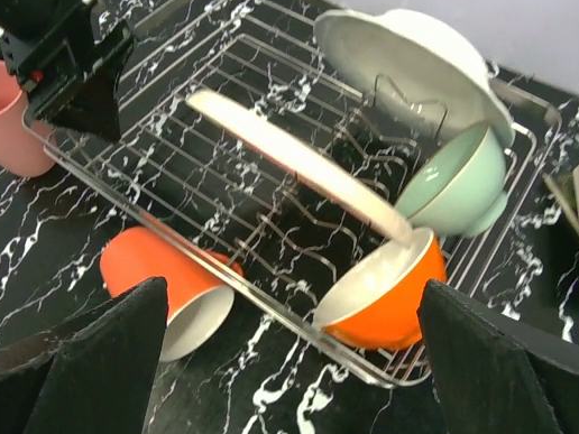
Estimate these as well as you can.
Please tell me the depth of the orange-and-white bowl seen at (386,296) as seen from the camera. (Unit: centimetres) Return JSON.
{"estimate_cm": 29}
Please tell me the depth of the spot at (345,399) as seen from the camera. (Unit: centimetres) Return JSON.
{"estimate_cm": 38}
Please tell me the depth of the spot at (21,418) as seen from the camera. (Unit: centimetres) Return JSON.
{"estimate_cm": 7}
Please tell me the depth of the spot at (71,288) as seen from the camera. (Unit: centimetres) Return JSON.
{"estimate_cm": 43}
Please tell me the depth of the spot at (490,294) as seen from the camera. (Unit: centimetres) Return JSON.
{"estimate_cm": 44}
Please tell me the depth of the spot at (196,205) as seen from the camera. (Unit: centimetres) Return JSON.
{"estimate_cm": 48}
